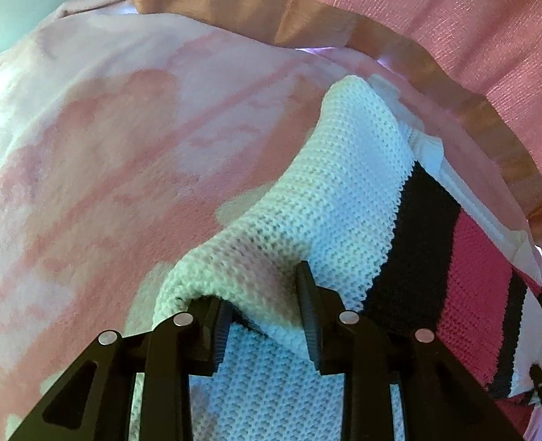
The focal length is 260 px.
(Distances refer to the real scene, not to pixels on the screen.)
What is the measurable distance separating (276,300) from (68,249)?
11.4 cm

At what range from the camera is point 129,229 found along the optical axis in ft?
0.404

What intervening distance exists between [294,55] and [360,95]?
0.383 ft

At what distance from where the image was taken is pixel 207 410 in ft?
0.297

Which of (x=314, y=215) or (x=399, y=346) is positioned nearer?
(x=399, y=346)

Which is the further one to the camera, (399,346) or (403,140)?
(403,140)

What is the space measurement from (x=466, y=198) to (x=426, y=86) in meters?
0.132

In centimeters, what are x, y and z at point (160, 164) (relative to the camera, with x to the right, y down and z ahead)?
(-6.6, -3.3, 14.2)

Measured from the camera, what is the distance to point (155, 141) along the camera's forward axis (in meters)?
0.147

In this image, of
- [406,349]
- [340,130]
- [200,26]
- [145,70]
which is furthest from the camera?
[200,26]

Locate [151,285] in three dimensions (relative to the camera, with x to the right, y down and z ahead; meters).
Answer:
(-0.060, 0.033, 0.116)

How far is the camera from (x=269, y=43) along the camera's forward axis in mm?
224

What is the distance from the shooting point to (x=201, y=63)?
0.185 metres

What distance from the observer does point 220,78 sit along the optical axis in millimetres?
184

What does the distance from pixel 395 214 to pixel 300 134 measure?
8.9 centimetres

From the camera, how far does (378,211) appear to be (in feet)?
0.482

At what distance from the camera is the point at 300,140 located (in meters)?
0.180

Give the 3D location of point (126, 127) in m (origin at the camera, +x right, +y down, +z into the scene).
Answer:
(-0.097, -0.061, 0.144)

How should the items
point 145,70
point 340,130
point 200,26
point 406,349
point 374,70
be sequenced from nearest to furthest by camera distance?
point 406,349
point 340,130
point 145,70
point 200,26
point 374,70

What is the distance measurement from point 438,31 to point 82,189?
0.311 metres

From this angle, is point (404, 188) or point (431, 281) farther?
point (404, 188)

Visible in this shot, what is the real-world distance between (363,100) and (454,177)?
0.481ft

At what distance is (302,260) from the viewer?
0.393 ft
